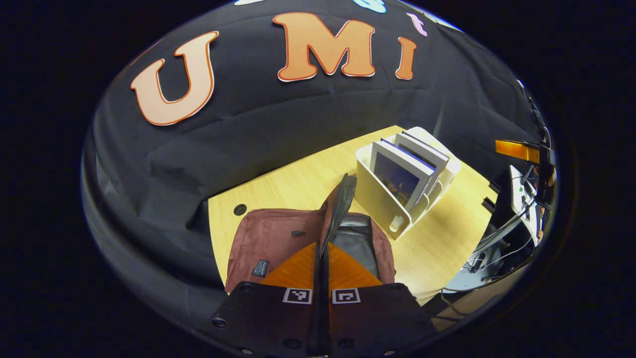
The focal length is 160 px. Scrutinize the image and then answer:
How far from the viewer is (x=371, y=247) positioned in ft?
1.207

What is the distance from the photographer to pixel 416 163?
11.40 inches

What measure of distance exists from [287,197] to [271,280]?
1.681ft

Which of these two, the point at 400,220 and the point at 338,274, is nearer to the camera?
the point at 338,274

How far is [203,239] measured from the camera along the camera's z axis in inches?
18.45

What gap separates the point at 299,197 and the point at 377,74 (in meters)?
0.655

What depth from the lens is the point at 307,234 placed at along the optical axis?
0.376 meters

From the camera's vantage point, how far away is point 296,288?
6.7 centimetres

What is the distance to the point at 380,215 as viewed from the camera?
0.439 m

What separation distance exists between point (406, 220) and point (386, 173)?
5.64 inches

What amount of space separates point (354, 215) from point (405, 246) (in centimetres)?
19.7

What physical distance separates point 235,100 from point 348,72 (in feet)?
1.291

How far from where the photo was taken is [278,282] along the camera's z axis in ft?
0.250

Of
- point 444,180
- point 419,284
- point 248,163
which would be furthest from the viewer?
point 248,163

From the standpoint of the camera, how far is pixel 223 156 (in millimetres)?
492

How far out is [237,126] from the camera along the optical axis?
431 mm

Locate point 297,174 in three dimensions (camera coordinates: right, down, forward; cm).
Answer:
(-8.4, -3.3, 66.5)

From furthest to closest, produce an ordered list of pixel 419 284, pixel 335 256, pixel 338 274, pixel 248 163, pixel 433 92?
1. pixel 433 92
2. pixel 248 163
3. pixel 419 284
4. pixel 335 256
5. pixel 338 274

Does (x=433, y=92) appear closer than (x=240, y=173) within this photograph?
No

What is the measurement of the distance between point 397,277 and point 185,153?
0.788 metres

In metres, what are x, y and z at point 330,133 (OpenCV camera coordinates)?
(0.056, -0.239, 0.664)

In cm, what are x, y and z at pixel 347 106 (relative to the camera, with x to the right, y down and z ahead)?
(11.9, -34.4, 57.5)
